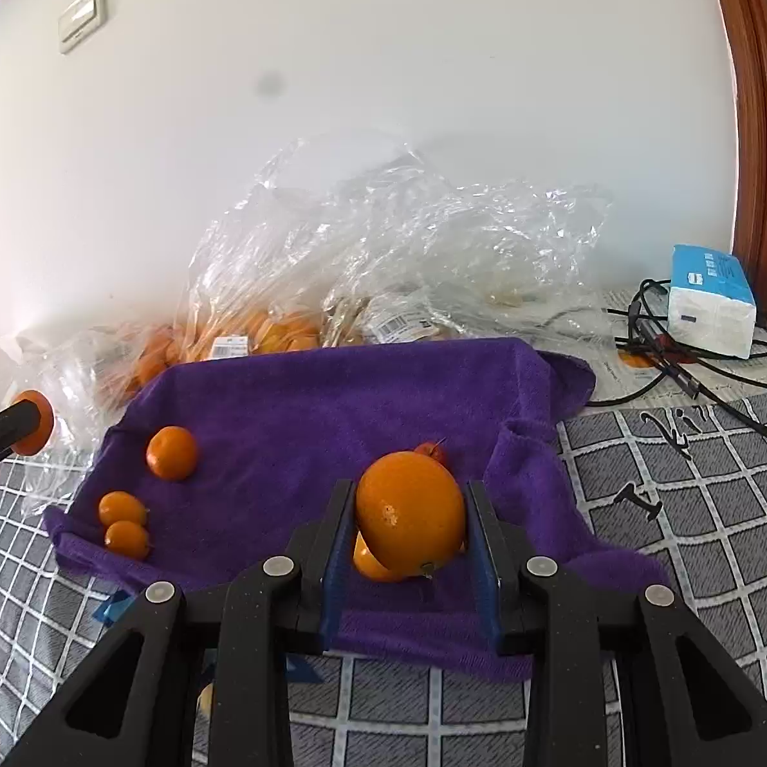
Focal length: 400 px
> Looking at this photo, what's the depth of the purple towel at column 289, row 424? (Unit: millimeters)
296 millimeters.
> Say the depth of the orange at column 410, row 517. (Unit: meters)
0.097 meters.
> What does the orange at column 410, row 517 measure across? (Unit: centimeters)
2.9 centimeters.
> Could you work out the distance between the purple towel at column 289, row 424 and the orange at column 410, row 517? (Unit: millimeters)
220 millimeters.
